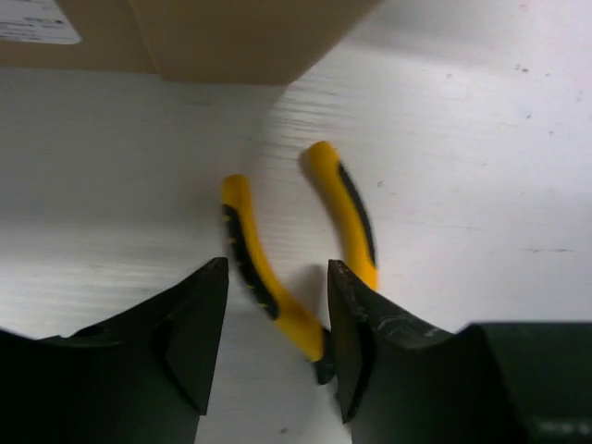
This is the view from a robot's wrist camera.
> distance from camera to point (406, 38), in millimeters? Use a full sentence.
Relative to the camera, point (406, 38) sits at a depth of 165mm.
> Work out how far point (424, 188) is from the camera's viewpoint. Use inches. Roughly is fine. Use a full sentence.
Along the camera's viewing axis, point (424, 188) is 7in out.
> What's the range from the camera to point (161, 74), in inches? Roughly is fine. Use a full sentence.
Looking through the camera, point (161, 74) is about 5in away.
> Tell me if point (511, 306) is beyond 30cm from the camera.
no
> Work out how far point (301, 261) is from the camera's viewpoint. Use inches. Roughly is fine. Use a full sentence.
The range from the camera to point (301, 261) is 6in.
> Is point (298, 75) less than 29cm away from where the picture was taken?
yes
